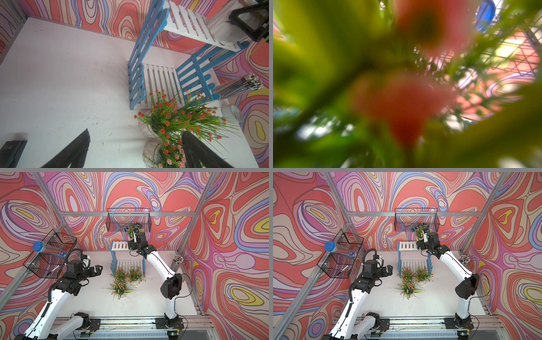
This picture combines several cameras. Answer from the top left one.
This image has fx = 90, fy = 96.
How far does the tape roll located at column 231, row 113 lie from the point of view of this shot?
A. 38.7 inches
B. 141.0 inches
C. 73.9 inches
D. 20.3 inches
D
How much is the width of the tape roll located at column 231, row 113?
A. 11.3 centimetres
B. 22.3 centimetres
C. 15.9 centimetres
A
